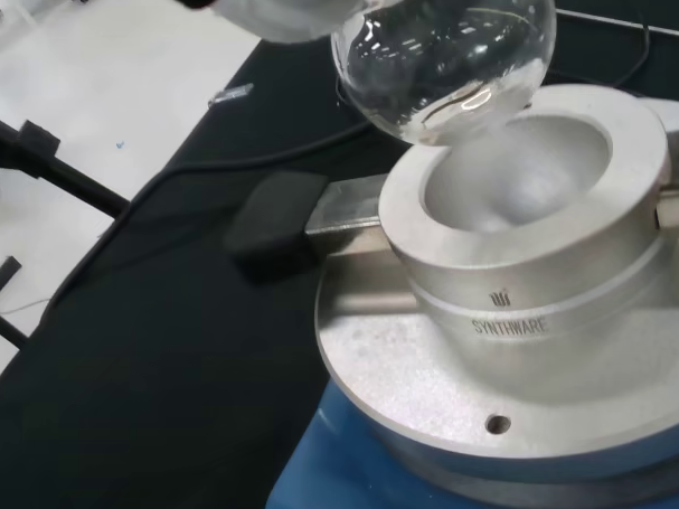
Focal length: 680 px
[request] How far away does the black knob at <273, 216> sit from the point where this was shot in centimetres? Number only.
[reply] 22.6
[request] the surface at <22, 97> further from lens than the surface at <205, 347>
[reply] Yes
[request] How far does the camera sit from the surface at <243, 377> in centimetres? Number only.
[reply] 35.4
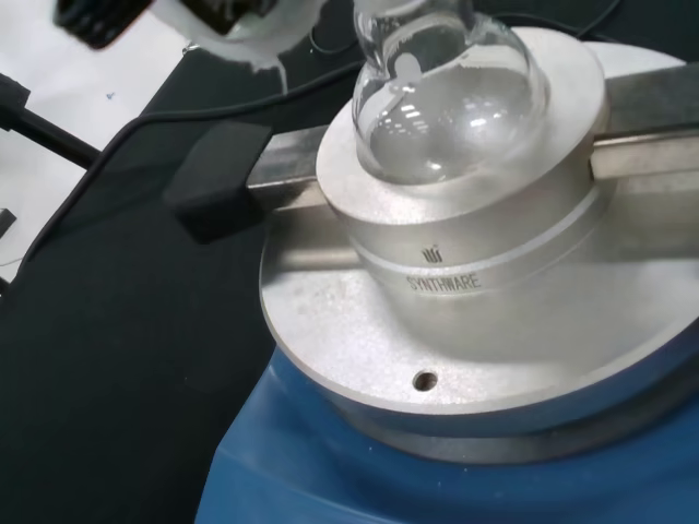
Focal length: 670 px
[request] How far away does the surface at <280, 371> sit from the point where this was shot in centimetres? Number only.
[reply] 22.6
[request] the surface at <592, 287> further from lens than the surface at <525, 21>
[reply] No
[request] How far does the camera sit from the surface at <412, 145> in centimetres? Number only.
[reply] 16.2
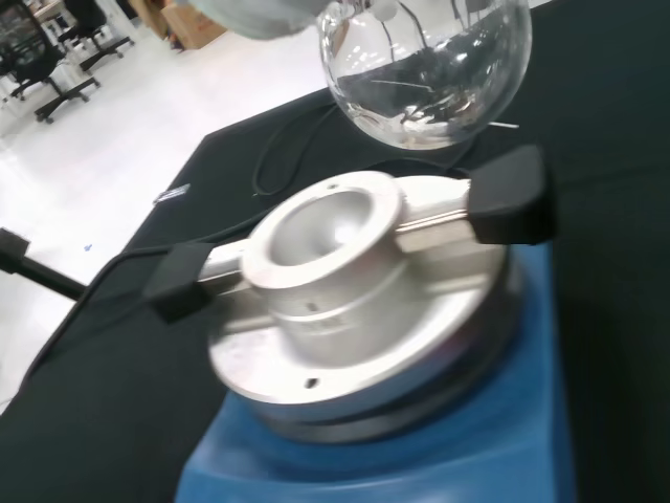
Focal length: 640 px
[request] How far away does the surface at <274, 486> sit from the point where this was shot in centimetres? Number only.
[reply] 24.9
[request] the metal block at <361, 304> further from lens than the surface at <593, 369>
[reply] No
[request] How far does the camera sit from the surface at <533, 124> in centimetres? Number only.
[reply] 50.6
